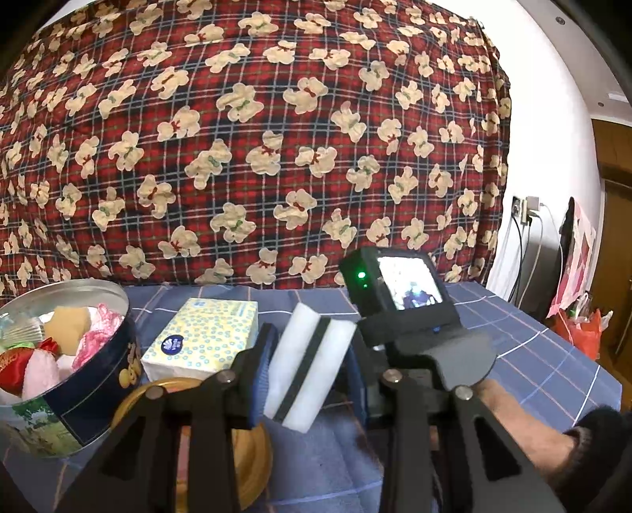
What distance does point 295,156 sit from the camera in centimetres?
38.1

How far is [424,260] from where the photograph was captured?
0.191 m

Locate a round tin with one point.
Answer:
(91,378)

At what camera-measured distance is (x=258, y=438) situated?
12.2cm

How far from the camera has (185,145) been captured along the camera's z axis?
0.315m

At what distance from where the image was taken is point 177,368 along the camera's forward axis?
0.168 m

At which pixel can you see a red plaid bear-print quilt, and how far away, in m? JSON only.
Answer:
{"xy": [276, 137], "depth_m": 0.357}

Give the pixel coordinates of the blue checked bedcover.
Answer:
(533,347)

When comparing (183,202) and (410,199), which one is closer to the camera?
(183,202)

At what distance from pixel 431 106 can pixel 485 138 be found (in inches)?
9.07

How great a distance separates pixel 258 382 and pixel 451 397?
6.9 centimetres

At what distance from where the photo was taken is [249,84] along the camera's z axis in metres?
0.304

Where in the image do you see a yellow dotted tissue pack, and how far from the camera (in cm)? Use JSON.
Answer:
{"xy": [205, 339], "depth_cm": 20.4}

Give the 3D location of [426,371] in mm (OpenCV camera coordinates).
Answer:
(59, 51, 104)

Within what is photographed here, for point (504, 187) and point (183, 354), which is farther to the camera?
point (504, 187)

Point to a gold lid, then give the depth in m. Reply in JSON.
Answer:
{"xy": [252, 454], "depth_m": 0.110}

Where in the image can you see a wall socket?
(521, 213)

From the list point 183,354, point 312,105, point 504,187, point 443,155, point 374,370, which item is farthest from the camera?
point 504,187

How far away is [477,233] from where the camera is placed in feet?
1.869

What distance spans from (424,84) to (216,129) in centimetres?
46.9

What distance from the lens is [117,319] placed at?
0.221 meters

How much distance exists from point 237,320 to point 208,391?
0.586ft

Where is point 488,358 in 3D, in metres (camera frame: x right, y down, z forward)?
(0.112, 0.056, 0.113)
